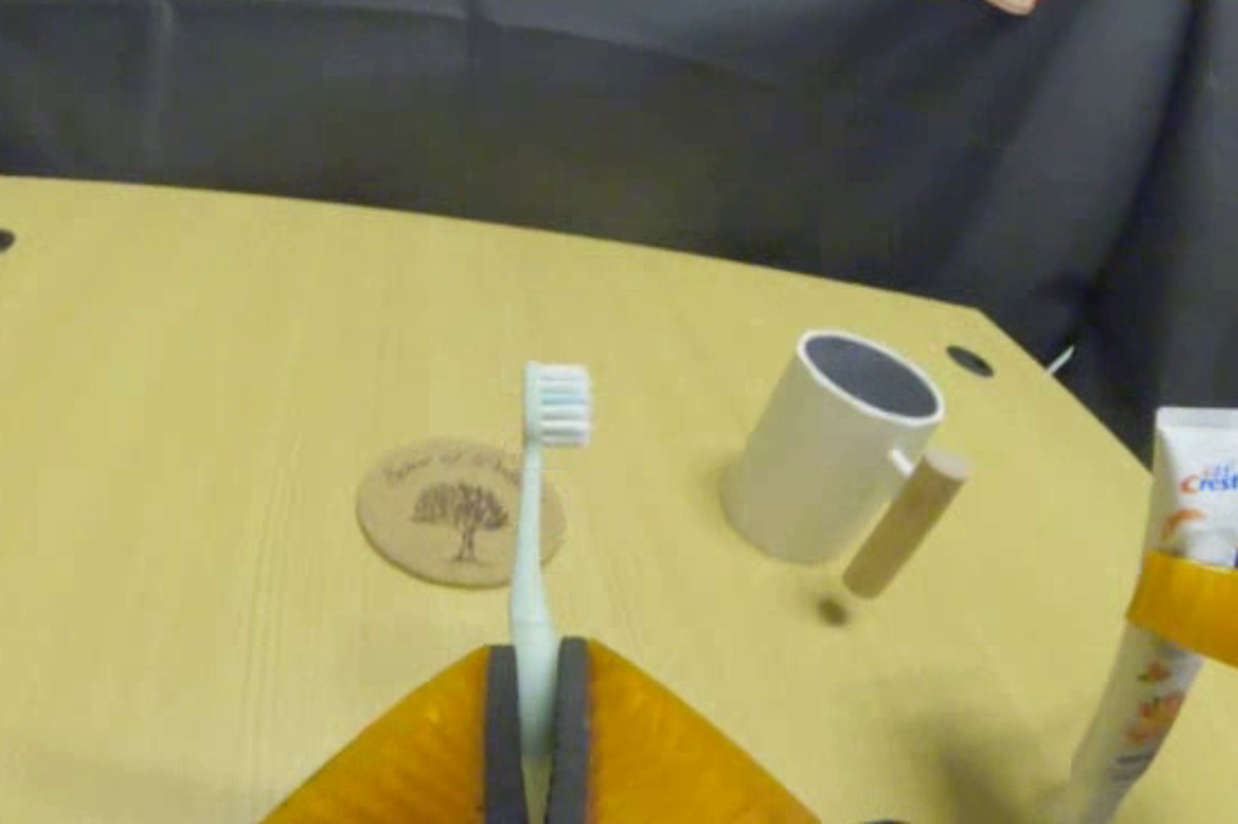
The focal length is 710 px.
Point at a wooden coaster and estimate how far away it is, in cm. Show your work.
Location: (433, 491)
Endpoints: (356, 508), (512, 515)
Size in pixels = √((512 - 356)² + (515 - 508)²) = 156 px
Real size ≈ 7.5 cm
Depth = focal length · real size / size in pixels = 710 · 7.5 / 156 = 34.1 cm
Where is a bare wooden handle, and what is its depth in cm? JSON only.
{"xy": [938, 479], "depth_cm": 26.8}
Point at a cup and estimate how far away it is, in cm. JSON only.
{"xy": [849, 424], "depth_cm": 31.1}
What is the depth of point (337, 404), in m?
0.387
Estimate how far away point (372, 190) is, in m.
0.752
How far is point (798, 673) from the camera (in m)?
0.286
